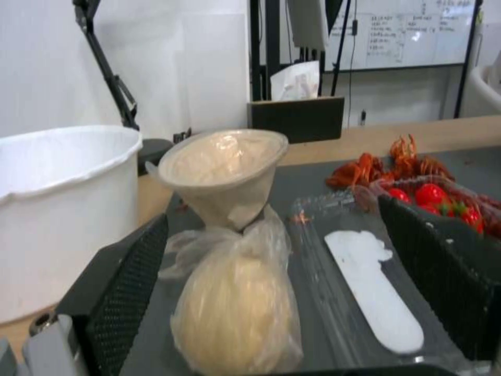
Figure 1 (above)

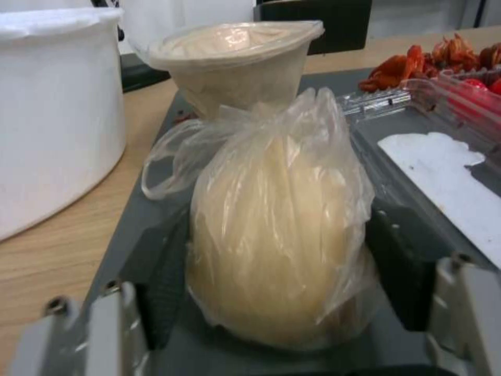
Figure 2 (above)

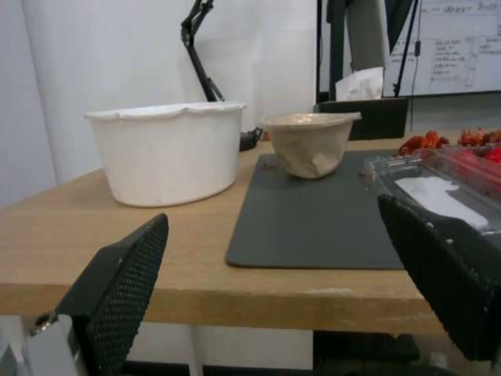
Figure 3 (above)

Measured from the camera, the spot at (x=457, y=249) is 7 centimetres away.
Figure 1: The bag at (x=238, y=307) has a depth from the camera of 15 centimetres.
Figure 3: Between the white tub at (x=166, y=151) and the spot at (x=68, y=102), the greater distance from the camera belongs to the spot at (x=68, y=102).
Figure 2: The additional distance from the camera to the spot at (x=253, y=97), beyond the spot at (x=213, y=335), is 8 centimetres.
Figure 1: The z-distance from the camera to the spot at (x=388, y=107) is 277 centimetres.
